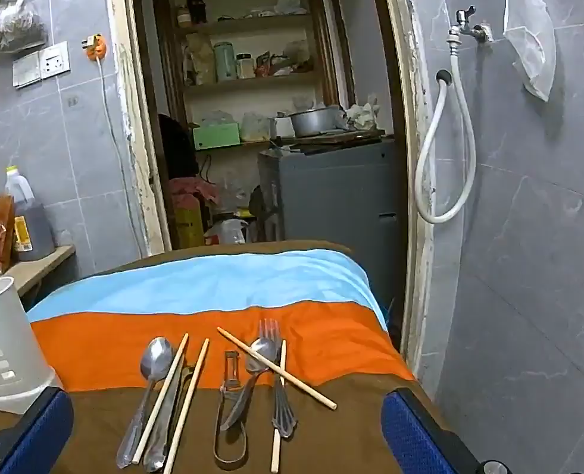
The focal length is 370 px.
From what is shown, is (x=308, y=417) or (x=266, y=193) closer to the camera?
(x=308, y=417)

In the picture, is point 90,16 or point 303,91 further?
point 303,91

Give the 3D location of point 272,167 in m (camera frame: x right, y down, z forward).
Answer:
(-0.066, -0.260, 1.353)

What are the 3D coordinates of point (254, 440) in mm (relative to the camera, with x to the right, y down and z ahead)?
(-24, 151, 243)

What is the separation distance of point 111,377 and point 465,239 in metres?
0.938

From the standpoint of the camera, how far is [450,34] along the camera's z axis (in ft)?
2.203

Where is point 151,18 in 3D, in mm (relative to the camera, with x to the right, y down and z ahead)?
(-743, -1323, 1767)

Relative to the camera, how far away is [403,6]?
80.1 centimetres

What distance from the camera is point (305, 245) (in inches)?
24.70

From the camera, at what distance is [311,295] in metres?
0.484

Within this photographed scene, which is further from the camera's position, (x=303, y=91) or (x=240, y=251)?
(x=303, y=91)

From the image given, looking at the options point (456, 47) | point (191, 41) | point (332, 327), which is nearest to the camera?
point (332, 327)

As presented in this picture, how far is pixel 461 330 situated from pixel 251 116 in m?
1.667

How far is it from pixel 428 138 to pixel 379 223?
623mm

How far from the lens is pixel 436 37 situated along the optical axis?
816 mm

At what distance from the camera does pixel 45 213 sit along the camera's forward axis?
82.1 cm

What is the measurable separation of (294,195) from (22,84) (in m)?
0.928

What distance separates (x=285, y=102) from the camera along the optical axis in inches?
84.65

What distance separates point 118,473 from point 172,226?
841 millimetres

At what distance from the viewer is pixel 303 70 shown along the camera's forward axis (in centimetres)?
204.6

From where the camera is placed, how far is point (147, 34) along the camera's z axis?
1.789 meters

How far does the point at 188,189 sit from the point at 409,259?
4.017 ft

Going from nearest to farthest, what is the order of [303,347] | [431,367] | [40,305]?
1. [303,347]
2. [40,305]
3. [431,367]
